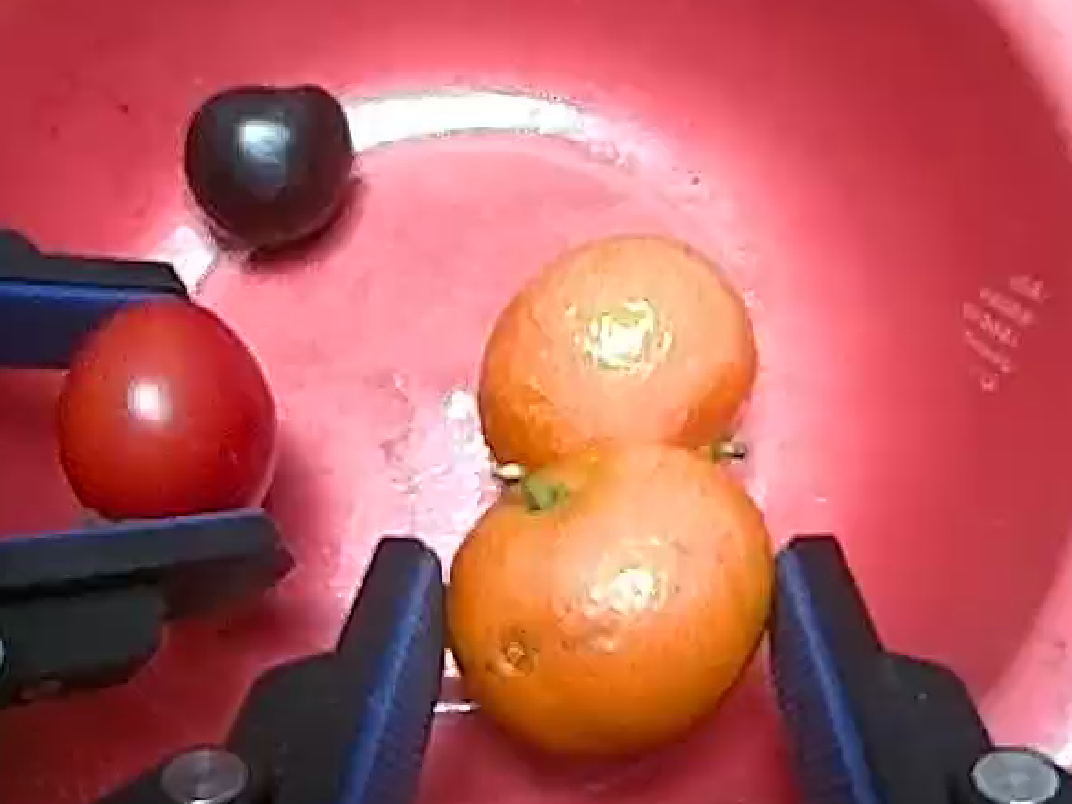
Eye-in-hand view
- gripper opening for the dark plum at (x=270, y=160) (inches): 1.1
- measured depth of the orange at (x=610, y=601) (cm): 10.8
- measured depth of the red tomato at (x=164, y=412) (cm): 12.9
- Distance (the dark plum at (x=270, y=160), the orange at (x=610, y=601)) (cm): 9.8
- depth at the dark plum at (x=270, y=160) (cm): 17.3
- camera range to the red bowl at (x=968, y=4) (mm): 150
